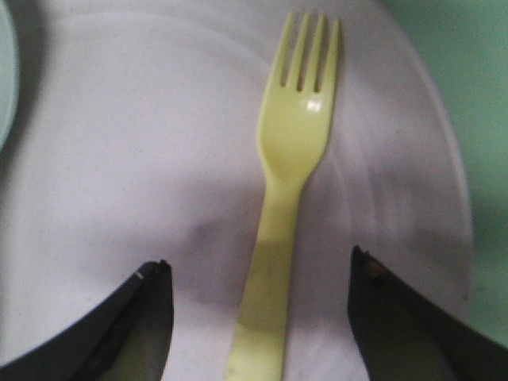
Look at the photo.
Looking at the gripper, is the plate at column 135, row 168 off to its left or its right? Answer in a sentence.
That's left.
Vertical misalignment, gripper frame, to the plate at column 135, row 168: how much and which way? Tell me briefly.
Estimate: 25 mm up.
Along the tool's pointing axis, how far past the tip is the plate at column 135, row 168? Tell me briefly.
Around 39 mm to go.
